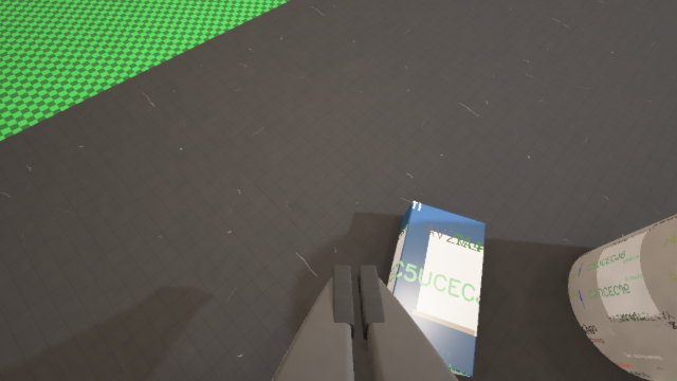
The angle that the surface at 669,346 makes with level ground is 87°.
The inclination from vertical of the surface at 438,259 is 90°.
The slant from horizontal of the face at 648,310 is 88°.
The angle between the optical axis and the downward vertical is 28°.
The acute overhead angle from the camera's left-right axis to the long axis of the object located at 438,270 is 72°.
